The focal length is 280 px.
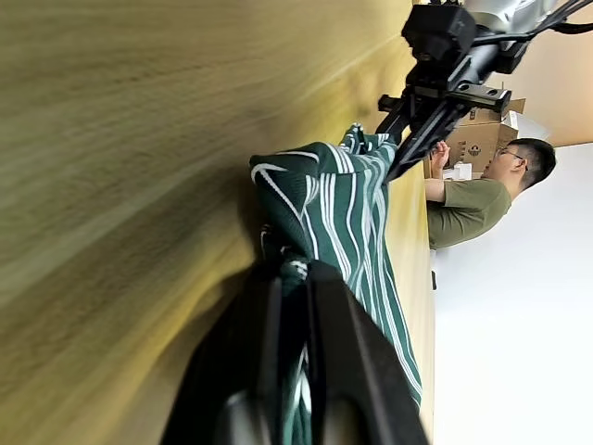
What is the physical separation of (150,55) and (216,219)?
45 millimetres

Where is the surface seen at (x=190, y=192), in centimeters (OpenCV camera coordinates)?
(-3.0, -1.3, 7.9)

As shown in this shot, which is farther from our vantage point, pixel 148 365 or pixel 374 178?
pixel 374 178

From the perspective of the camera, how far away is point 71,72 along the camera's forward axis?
0.055 meters

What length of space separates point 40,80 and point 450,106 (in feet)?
0.953

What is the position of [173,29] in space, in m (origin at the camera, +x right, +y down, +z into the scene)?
(-0.034, -0.058, 0.077)

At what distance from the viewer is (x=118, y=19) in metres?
0.064

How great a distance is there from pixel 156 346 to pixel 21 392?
2.6cm

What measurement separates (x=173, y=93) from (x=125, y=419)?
81 mm

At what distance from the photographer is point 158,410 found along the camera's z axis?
69mm

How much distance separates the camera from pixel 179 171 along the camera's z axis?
77 millimetres

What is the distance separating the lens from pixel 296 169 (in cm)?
9.1

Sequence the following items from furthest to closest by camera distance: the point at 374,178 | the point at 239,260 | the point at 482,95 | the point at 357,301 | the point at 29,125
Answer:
the point at 482,95 → the point at 374,178 → the point at 239,260 → the point at 357,301 → the point at 29,125

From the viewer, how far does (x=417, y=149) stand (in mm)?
249

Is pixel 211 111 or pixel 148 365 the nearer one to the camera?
pixel 148 365

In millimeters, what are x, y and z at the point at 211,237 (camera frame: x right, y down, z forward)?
(-26, -1, 85)

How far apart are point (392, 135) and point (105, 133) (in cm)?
24.9

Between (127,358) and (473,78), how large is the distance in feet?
1.070

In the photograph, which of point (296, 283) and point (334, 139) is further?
point (334, 139)

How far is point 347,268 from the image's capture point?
0.465ft

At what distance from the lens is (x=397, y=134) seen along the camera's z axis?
10.48 inches

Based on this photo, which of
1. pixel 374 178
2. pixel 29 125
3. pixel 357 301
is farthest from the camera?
pixel 374 178

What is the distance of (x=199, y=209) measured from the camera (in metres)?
0.082
